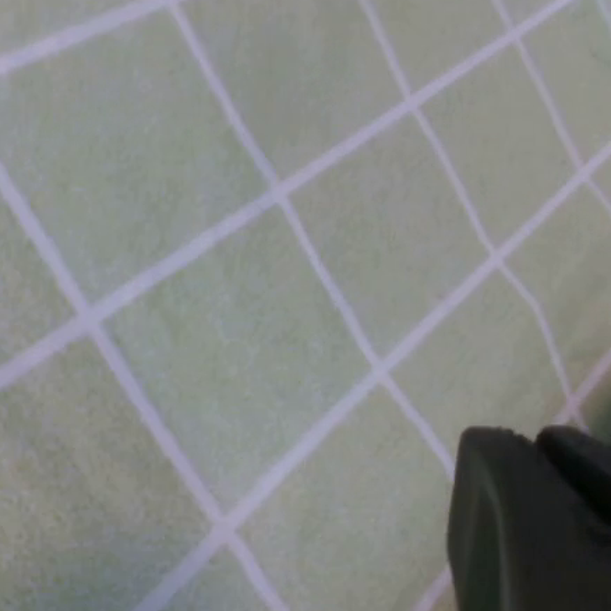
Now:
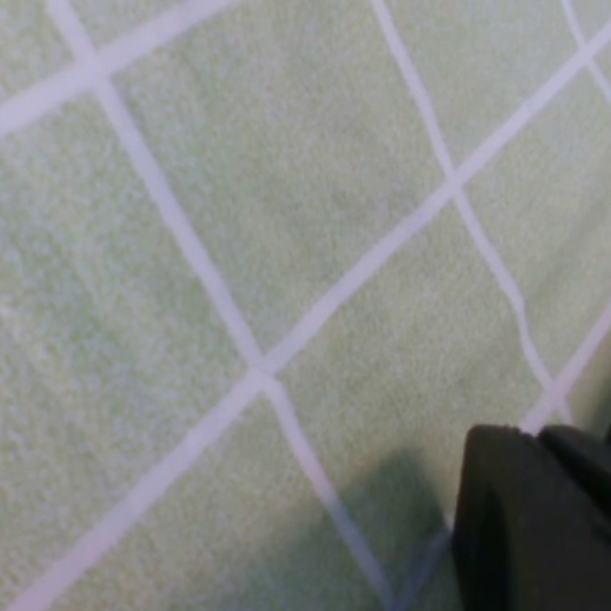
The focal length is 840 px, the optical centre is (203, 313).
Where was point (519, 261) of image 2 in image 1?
[453, 426]
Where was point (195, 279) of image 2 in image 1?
[170, 459]
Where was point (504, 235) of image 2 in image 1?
[437, 405]
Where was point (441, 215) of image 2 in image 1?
[378, 394]
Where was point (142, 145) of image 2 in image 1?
[129, 364]
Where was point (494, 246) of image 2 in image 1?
[428, 415]
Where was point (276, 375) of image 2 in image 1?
[237, 531]
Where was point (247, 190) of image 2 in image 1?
[211, 388]
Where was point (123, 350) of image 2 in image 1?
[113, 517]
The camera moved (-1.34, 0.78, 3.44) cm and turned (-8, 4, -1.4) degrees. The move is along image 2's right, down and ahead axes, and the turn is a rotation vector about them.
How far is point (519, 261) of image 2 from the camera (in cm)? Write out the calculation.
Match in image 1: (453, 426)
Lens distortion: small
Corrected for the turn = (453, 426) rotated by (8, -4, 1.4) degrees = (387, 312)
Parallax in x = 387 - 519 = -132 px
Pixels from centre = 387 - 203 = 184 px
Depth = (focal length * move right - pixels from centre * move ahead) / parallax = (840 * (-1.34) - 184 * 3.44) / (-132) = (-1125.6 - 632.96) / (-132) = -1758.56 / (-132) = 13.3 cm
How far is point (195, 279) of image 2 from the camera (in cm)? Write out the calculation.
Match in image 1: (170, 459)
Lens distortion: small
Corrected for the turn = (170, 459) rotated by (8, -4, 1.4) degrees = (110, 339)
Parallax in x = 110 - 195 = -85 px
Pixels from centre = 110 - 203 = -93 px
Depth = (focal length * move right - pixels from centre * move ahead) / parallax = (840 * (-1.34) - (-93) * 3.44) / (-85) = (-1125.6 - (-319.92)) / (-85) = -805.68 / (-85) = 9.5 cm
